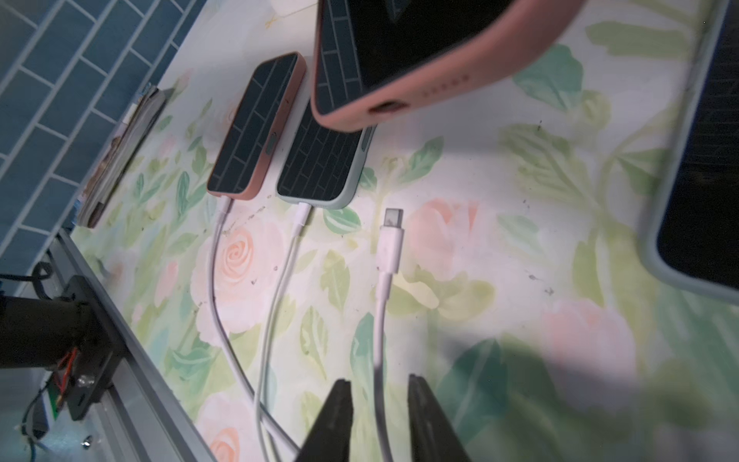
In the gripper's forward direction, the gap from the tips to the phone located at (242, 162) measures 0.185 m.
In end-effector coordinates, the vertical delta from the gripper's pointing axis to the phone located at (242, 162) is 0.039 m up.
Measured against the claw, the phone located at (242, 162) lies left.
